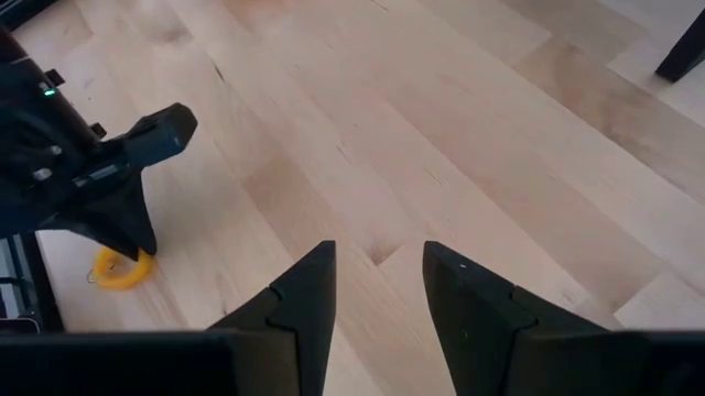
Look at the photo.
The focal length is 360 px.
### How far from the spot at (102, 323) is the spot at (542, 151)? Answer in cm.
The spot at (542, 151) and the spot at (102, 323) sit about 37.1 centimeters from each other.

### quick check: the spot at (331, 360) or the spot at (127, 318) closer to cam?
Weighing the spot at (331, 360) against the spot at (127, 318) for camera distance, the nearer is the spot at (331, 360).

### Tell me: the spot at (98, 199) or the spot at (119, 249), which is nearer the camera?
Depth-wise, of the spot at (98, 199) and the spot at (119, 249), the nearer is the spot at (98, 199).

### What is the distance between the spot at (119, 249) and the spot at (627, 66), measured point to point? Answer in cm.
The real-world distance between the spot at (119, 249) and the spot at (627, 66) is approximately 41.9 centimeters.

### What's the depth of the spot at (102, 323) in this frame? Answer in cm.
The distance between the lens and the spot at (102, 323) is 29.0 centimeters.

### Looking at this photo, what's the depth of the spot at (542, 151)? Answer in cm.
The spot at (542, 151) appears at a camera distance of 26.3 centimeters.

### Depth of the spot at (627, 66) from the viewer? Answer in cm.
Measured from the camera, the spot at (627, 66) is 27.3 centimeters away.

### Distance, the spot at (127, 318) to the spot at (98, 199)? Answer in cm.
Straight-line distance, the spot at (127, 318) to the spot at (98, 199): 10.6 centimeters.

